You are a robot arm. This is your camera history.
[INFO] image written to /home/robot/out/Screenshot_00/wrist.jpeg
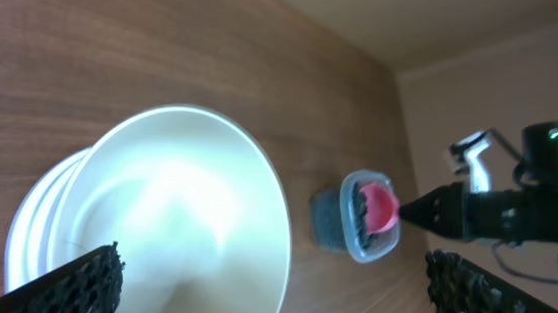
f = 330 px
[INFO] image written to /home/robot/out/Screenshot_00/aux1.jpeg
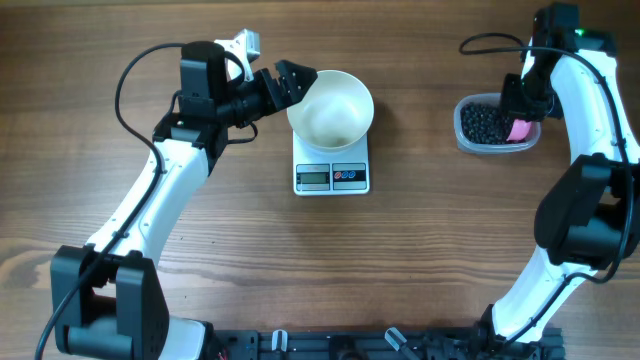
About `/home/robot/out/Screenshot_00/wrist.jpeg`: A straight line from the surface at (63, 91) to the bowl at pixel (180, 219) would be 13cm long.
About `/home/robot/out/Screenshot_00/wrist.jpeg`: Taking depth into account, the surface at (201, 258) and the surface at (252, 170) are 8cm apart.
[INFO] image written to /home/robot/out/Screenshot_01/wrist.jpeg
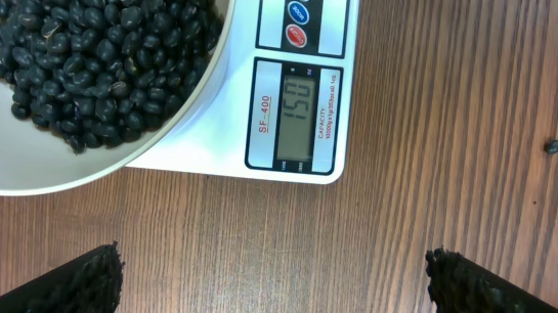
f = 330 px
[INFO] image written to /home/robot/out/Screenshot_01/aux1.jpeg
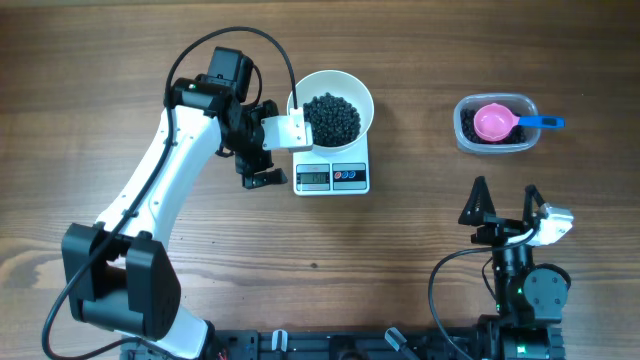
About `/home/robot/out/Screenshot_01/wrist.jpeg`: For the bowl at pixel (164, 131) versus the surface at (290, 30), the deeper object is the surface at (290, 30).
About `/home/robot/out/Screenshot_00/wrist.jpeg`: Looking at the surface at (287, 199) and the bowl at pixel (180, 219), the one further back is the surface at (287, 199).
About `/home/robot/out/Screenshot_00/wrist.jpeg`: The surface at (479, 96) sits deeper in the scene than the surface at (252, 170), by 51cm.
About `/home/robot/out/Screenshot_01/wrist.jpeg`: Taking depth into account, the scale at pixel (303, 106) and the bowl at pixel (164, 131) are 10cm apart.
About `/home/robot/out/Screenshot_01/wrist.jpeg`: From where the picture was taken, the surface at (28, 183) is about 13cm away.
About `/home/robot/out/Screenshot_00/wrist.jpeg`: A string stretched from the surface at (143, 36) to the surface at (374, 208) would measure 37cm.
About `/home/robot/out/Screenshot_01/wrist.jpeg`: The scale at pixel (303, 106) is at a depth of 20cm.
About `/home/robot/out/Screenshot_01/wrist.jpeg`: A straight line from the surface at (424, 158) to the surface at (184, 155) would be 15cm long.
